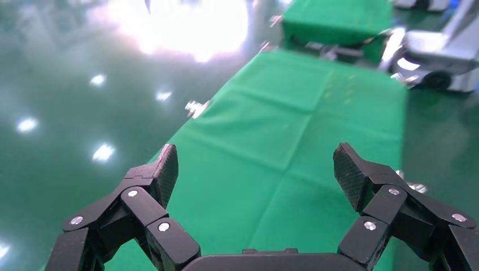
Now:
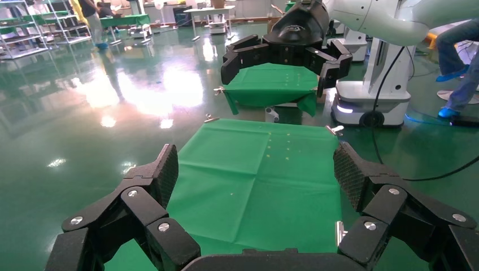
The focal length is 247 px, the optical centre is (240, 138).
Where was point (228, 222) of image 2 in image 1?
[282, 152]
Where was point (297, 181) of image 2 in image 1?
[356, 126]
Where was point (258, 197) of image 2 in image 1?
[314, 135]
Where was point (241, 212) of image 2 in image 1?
[295, 145]
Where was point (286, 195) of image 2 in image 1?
[343, 137]
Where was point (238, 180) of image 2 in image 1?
[293, 114]
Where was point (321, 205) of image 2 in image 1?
[380, 154]
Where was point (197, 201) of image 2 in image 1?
[251, 127]
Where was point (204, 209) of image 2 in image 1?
[258, 136]
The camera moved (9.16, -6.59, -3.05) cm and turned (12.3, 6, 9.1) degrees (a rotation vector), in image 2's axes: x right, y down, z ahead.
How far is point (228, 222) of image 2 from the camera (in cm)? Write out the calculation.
In image 1: (282, 152)
Lens distortion: small
Without the rotation = (282, 152) rotated by (-12.3, -6, -9.1) degrees = (263, 201)
Disparity in x = 263 − 228 = 35 px
Pixels from centre = 263 − 240 = 23 px
Depth = (focal length × move right − pixels from centre × move ahead) ÷ disparity = (247 × 9.16 − 23 × (-3.05)) ÷ 35 = (2262.52 − (-70.15)) ÷ 35 = 2332.67 ÷ 35 = 66.6 cm
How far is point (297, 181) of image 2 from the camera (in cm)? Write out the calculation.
In image 1: (356, 126)
Lens distortion: small
Without the rotation = (356, 126) rotated by (-12.3, -6, -9.1) degrees = (327, 163)
Disparity in x = 327 − 297 = 30 px
Pixels from centre = 327 − 240 = 87 px
Depth = (focal length × move right − pixels from centre × move ahead) ÷ disparity = (247 × 9.16 − 87 × (-3.05)) ÷ 30 = (2262.52 − (-265.35)) ÷ 30 = 2527.87 ÷ 30 = 84.3 cm
